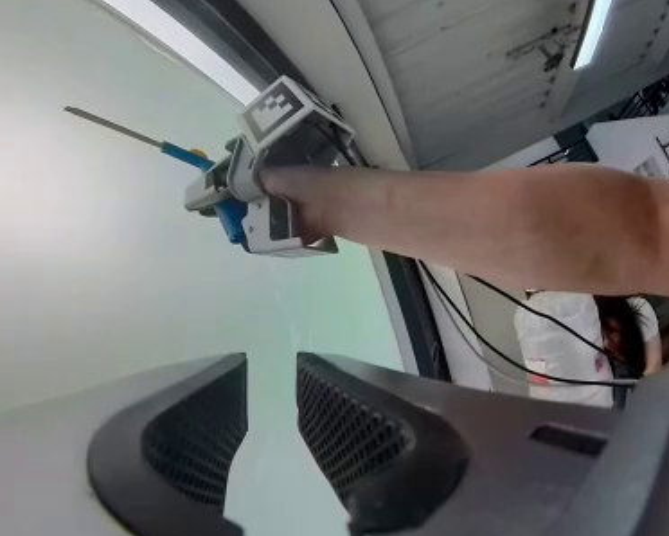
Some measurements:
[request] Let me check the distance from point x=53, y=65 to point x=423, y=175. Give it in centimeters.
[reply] Straight line: 41.3cm.
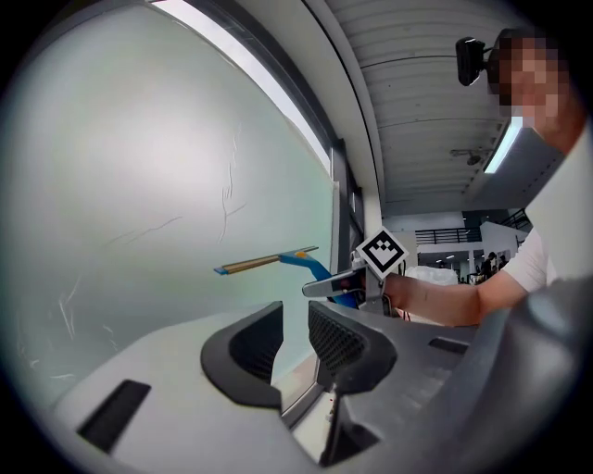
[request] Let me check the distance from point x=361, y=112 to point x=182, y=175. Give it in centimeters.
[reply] Straight line: 146.5cm.
